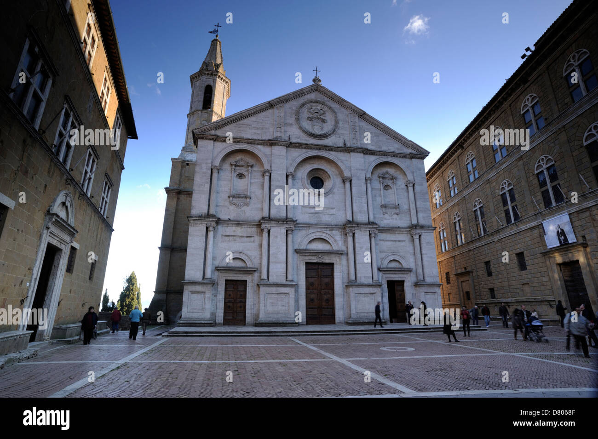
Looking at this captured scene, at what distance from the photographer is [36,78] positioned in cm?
1077

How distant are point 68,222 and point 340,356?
13.2 m

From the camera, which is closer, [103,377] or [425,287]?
[103,377]

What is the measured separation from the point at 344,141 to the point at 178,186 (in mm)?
16209

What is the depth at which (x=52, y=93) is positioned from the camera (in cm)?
1184

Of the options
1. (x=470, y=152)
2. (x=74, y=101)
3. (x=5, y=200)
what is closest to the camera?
(x=5, y=200)

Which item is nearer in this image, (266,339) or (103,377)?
(103,377)

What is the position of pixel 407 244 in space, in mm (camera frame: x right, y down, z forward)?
(8772, 2003, 25297)

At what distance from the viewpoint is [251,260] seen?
22781mm

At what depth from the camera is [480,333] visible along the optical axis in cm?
1928

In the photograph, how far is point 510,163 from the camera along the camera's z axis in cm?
2734

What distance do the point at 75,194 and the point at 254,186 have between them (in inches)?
480

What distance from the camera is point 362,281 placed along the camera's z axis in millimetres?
23234

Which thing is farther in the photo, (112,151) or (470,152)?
(470,152)

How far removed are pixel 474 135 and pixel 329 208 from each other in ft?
64.1

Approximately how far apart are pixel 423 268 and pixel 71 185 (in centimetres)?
2326

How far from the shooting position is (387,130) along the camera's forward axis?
92.4 ft

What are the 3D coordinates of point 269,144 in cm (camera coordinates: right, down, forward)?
(-241, -614, 2552)

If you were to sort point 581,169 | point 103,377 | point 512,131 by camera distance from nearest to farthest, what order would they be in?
point 103,377
point 581,169
point 512,131

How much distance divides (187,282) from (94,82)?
1271 cm

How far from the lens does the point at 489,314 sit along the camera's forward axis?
85.1 feet

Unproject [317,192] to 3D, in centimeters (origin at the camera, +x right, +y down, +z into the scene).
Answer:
(147, -220, 2545)

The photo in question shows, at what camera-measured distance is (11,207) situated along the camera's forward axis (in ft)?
31.4
